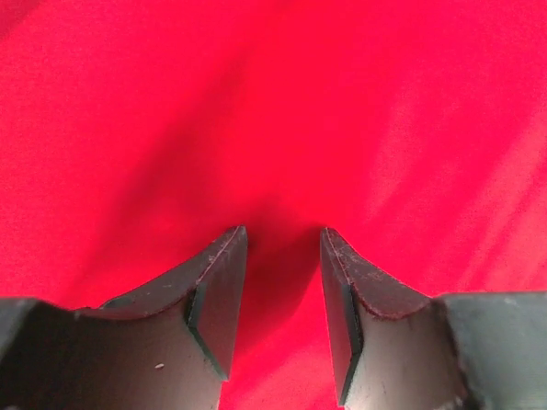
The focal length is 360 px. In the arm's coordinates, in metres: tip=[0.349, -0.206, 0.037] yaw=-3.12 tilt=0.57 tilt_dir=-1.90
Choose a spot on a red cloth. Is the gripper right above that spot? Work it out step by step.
Red cloth: at (401, 108)
Where the gripper would land: (279, 225)
Gap right in the picture ≈ 0.053 m
Gap up in the picture ≈ 0.047 m
Picture right, in the arm's axes = (cos(yaw), sin(yaw)) = (cos(-3.12), sin(-3.12)) = (-1.000, -0.022)
Picture up, in the arm's axes = (-sin(yaw), cos(yaw)) = (0.022, -1.000)
Move = gap right * picture right + gap up * picture up = 0.053 * (-1.000, -0.022) + 0.047 * (0.022, -1.000) = (-0.052, -0.048) m
Goal = tip + move = (0.349, -0.206) + (-0.052, -0.048) = (0.297, -0.254) m
Distance to move = sqrt((-0.052)^2 + (-0.048)^2) = 0.071 m
Lined up (within 0.02 m)? 0.071 >= 0.02, so no
